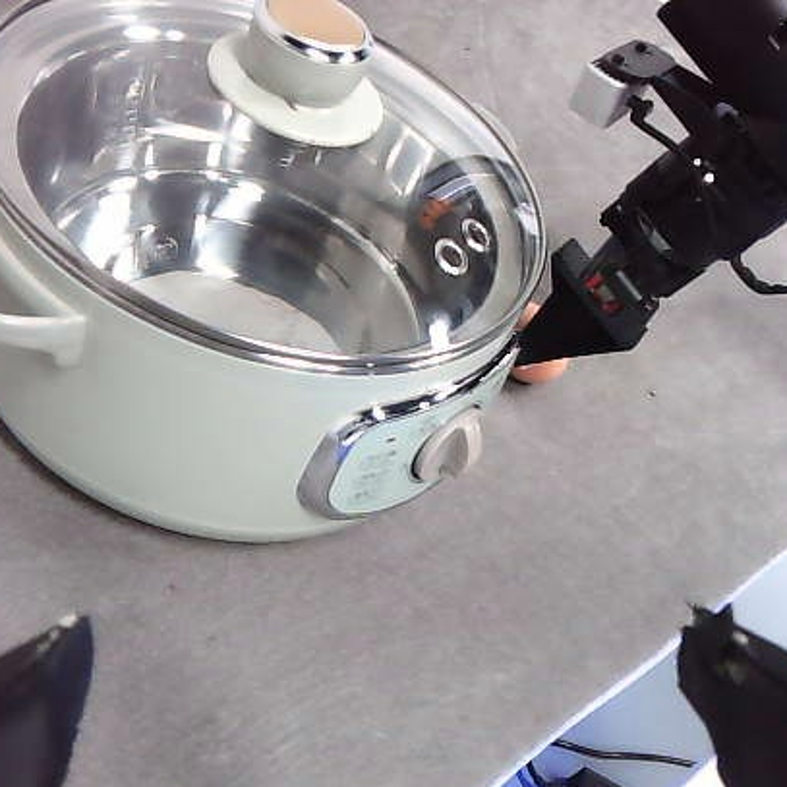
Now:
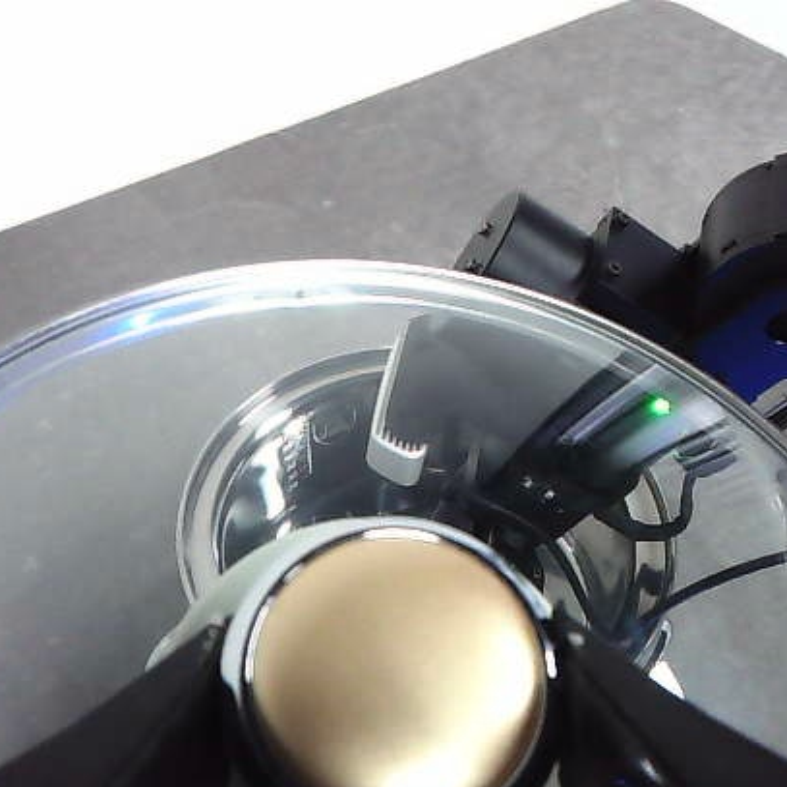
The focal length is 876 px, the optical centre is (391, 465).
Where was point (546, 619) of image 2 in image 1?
moved
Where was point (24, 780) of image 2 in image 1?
on the gripper
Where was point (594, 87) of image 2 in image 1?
out of view
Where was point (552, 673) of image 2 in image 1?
moved
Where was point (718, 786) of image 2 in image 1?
on the gripper
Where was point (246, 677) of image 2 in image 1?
moved
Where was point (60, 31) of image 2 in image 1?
out of view
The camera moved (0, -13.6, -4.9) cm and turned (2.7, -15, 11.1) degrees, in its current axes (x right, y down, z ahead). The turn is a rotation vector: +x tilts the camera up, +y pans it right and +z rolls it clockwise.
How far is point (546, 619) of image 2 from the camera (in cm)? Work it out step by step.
Match in image 1: it moved, so can't triangulate
Estimated depth ≈ 11.9 cm
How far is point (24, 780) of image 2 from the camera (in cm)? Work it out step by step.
Match in image 1: it moves with the camera, so can't triangulate
Estimated depth ≈ 8.4 cm
